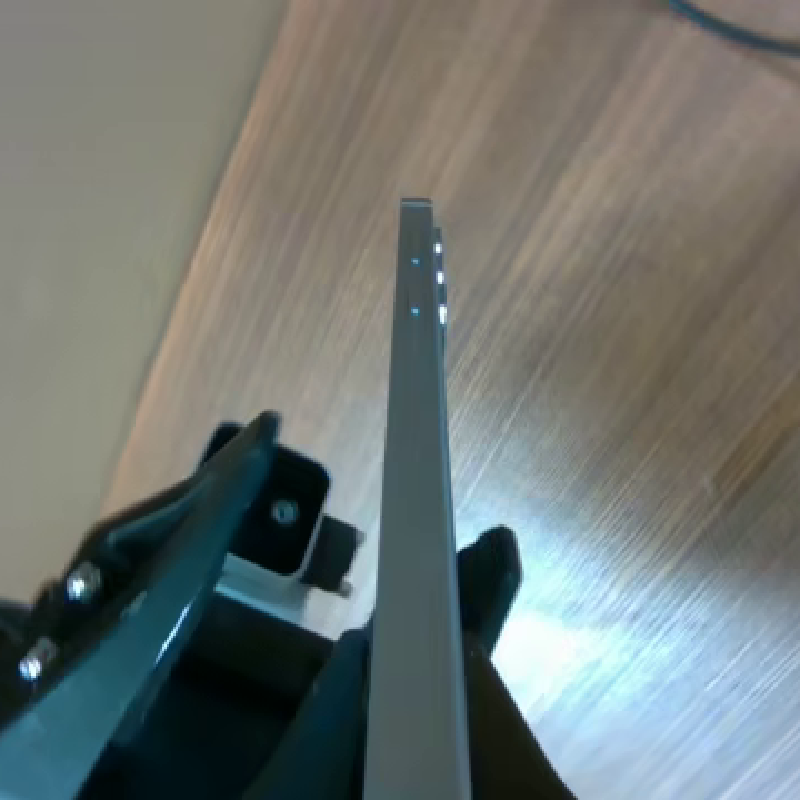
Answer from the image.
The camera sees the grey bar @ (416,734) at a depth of 67 millimetres.
